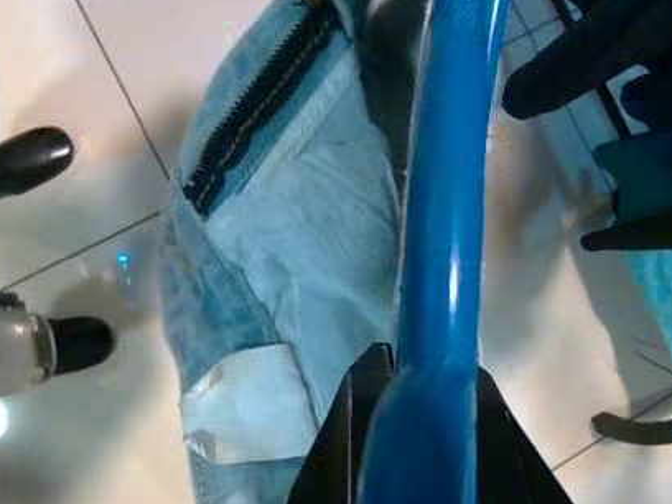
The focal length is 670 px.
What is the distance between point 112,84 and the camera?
78.5 cm

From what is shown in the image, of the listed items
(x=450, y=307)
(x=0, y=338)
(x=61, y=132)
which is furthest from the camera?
(x=61, y=132)

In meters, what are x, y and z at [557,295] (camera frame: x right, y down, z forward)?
(0.307, 0.060, 0.945)

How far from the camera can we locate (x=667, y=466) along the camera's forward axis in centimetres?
98.5

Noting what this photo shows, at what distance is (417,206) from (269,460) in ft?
0.31

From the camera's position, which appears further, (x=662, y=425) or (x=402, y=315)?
(x=662, y=425)

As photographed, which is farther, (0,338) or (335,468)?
(0,338)

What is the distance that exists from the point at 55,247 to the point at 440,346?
30.63 inches

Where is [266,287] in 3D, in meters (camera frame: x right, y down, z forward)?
(-0.018, 0.009, 0.171)

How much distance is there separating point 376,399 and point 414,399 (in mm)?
10

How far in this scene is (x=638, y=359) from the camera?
3.199 feet

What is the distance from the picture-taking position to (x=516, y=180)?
3.032ft

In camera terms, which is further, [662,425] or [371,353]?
[662,425]

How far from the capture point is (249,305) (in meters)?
0.17

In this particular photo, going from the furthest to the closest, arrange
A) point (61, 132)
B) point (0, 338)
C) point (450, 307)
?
point (61, 132) > point (0, 338) > point (450, 307)

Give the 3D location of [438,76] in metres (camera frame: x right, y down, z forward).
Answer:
(0.012, -0.021, 0.079)

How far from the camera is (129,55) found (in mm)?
788

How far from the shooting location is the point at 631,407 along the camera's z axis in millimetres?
973

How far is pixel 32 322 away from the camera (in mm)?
531

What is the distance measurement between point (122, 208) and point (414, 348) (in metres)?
0.76

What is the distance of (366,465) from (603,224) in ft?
3.16

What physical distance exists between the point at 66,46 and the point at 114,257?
0.26 meters

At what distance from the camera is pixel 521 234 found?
92.3 cm
